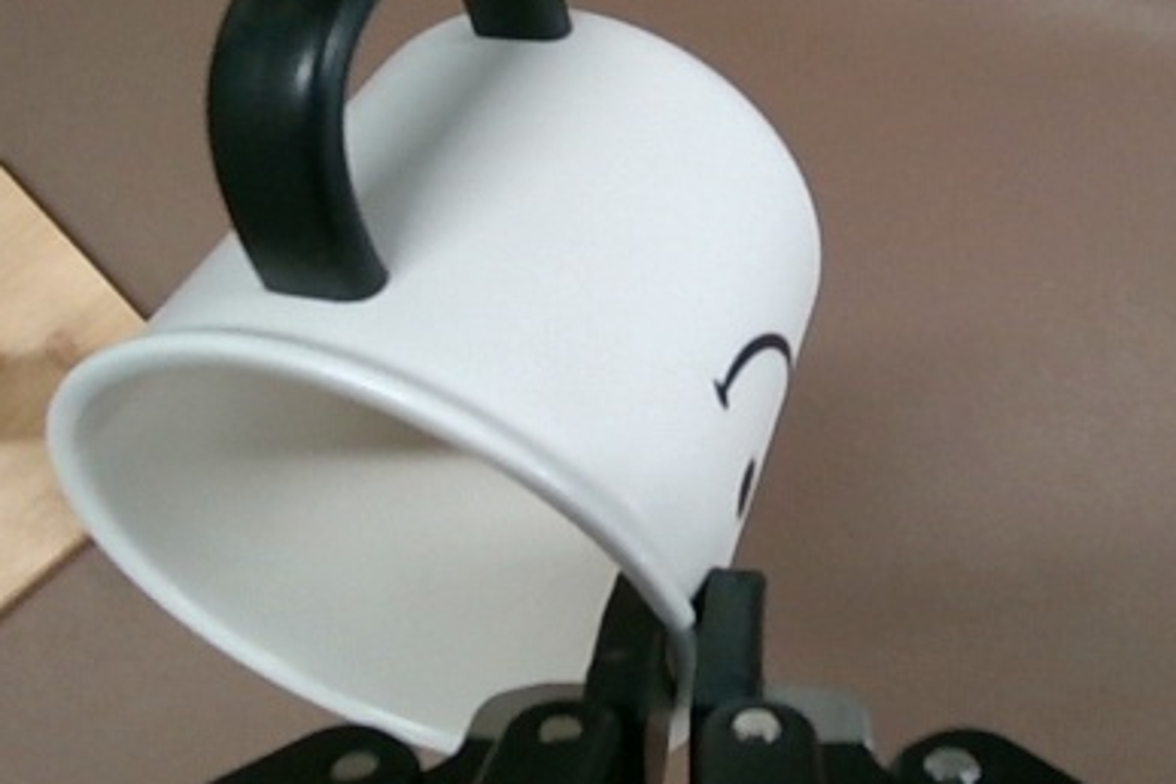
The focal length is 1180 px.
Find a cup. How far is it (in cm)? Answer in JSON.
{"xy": [469, 375], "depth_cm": 13.3}
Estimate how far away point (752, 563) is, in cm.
51.7
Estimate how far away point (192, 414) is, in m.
0.167
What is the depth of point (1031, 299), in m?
0.578
